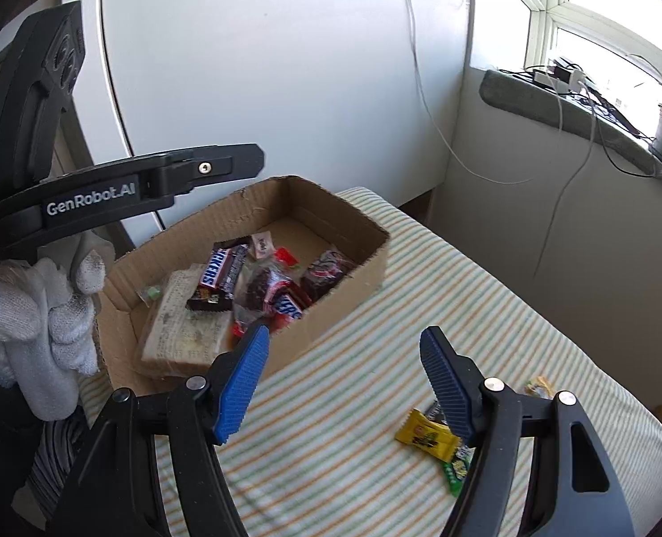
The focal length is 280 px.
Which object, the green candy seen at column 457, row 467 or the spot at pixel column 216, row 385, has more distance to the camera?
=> green candy seen at column 457, row 467
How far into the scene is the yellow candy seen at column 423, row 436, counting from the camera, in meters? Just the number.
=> 0.159
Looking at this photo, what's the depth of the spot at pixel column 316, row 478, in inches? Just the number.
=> 6.0
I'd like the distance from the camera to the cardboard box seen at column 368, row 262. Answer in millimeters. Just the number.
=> 206
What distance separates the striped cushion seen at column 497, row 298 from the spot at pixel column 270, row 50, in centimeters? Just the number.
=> 36.0
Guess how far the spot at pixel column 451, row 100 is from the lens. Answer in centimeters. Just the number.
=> 45.8
